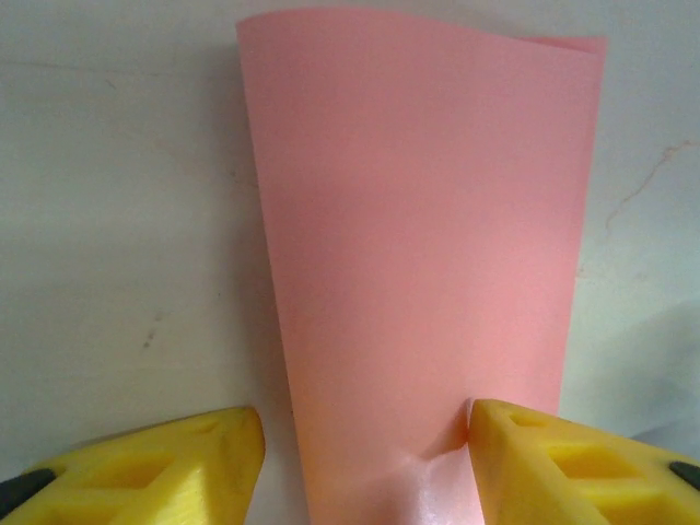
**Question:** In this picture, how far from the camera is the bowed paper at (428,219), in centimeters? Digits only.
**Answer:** 8

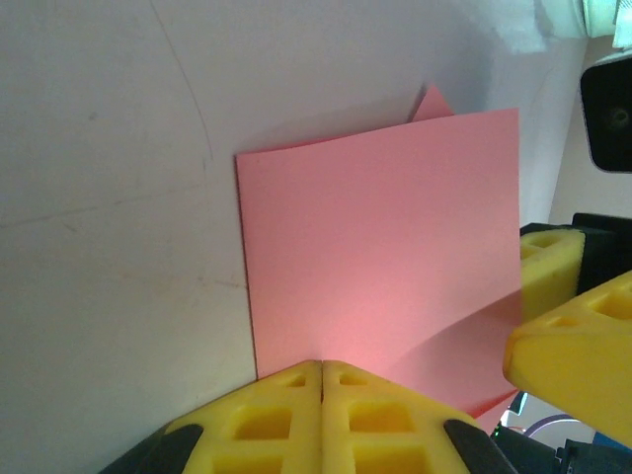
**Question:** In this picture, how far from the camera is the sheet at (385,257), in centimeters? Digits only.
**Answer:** 10

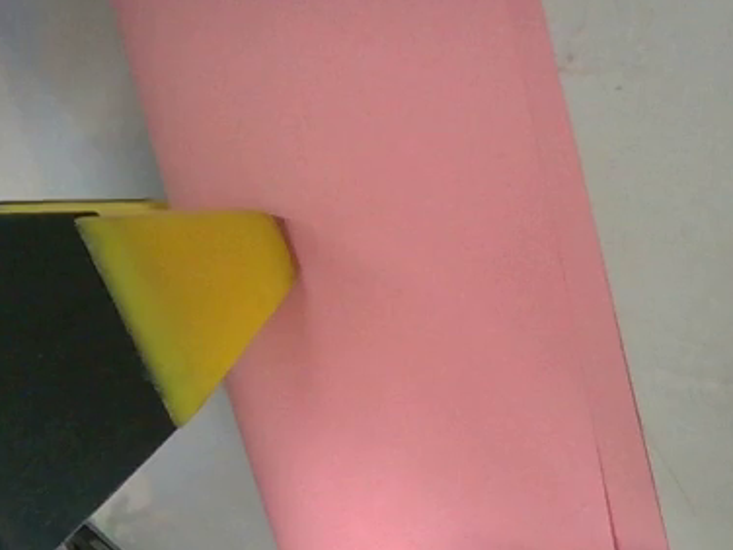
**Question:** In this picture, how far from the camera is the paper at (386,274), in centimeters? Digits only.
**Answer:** 15

